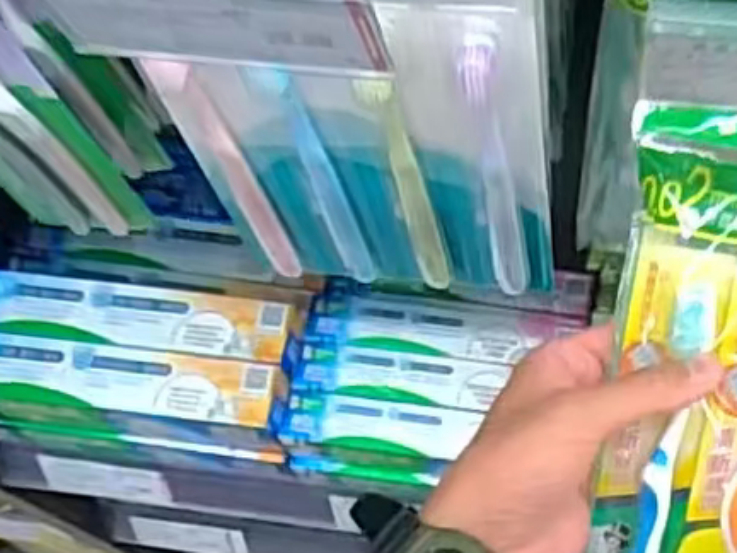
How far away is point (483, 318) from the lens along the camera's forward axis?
26.36 inches

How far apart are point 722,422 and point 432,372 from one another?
302 mm

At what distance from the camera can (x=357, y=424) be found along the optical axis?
65.7 centimetres

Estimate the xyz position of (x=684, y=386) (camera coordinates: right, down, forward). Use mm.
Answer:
(114, 39, 358)

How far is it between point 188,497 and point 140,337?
0.484 feet

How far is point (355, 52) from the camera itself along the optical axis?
1.043 ft

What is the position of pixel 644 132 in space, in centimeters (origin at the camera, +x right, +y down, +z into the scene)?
(10.0, -5.2, 37.1)

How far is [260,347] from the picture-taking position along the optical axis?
0.67 m

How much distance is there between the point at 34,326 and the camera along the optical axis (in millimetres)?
712

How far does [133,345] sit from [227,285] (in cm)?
9.4

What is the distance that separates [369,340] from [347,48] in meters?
0.38

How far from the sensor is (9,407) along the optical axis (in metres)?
0.73

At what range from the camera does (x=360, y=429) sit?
655 mm

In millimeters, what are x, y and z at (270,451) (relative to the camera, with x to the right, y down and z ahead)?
(-64, 117, 692)

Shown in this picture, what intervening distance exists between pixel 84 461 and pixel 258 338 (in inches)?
7.59

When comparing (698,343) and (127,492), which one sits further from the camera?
(127,492)

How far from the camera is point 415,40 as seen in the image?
0.41 metres

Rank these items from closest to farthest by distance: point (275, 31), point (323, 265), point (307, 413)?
point (275, 31), point (323, 265), point (307, 413)

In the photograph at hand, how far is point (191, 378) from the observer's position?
0.67 metres

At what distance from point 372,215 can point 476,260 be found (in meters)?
0.06

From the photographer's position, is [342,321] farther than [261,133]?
Yes

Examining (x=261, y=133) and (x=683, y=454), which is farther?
(x=261, y=133)

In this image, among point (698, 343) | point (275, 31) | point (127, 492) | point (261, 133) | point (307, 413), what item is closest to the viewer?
point (275, 31)
